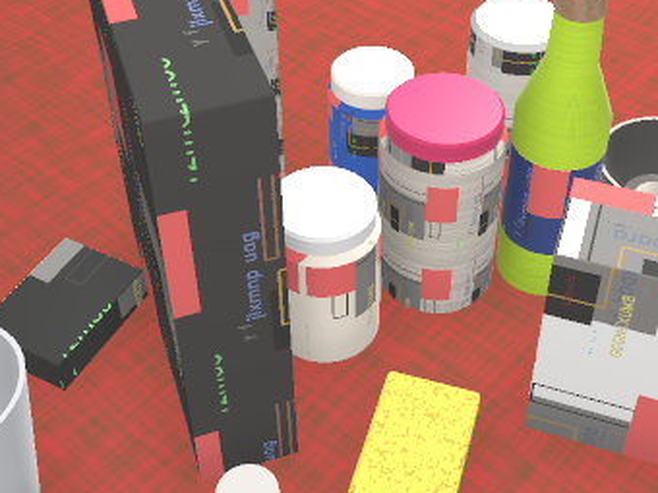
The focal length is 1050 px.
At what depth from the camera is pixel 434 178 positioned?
62.0 cm

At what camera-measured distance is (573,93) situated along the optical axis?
0.610 m

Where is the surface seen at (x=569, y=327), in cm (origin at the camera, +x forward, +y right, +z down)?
(57.7, 13.1, 4.3)

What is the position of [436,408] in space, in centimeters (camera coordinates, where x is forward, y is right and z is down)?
(63.2, 6.3, 9.4)

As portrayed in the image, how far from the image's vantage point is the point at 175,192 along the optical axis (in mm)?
467

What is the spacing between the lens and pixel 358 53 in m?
0.729

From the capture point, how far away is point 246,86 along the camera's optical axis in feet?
1.479

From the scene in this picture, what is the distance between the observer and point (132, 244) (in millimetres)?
764

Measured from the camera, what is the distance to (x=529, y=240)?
2.267 feet

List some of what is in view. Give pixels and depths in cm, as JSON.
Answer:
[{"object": "box", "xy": [196, 173], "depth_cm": 46.3}, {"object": "jar", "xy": [331, 261], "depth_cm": 61.7}]

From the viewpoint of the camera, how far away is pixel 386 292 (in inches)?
28.66
